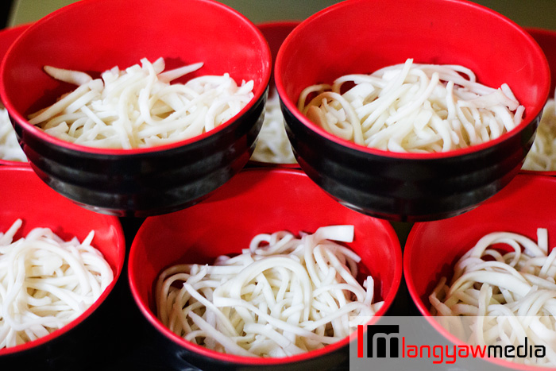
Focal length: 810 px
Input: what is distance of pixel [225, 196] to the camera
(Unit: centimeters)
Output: 49.3 cm
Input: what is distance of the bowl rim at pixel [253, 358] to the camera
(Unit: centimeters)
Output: 39.4 cm
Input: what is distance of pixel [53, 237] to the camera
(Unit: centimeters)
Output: 49.9 cm
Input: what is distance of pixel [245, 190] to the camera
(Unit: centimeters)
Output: 49.3 cm
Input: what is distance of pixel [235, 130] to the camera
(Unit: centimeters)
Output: 41.0 cm
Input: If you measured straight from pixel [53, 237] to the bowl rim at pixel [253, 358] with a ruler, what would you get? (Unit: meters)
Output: 0.173 m
